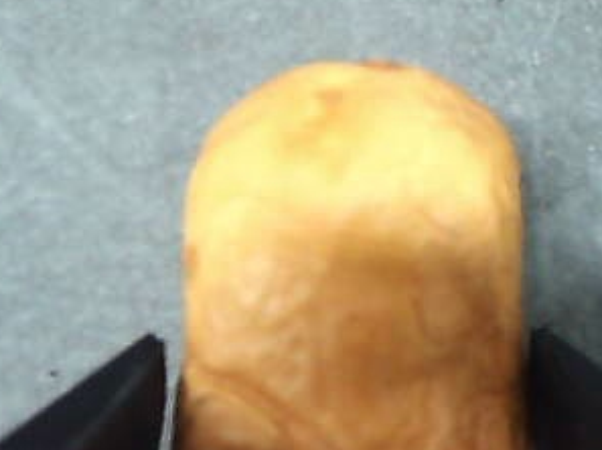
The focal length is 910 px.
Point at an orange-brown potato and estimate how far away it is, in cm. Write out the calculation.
Pixel: (351, 331)
Endpoints: (183, 347), (523, 347)
Size in the image = 523 - 183 = 340 px
Physical size ≈ 4.3 cm
Distance from the camera = focal length × physical size / size in the image = 910 × 4.3 / 340 = 11.5 cm
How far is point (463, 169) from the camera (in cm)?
11.6
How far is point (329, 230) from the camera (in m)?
0.111
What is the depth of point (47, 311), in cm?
15.1
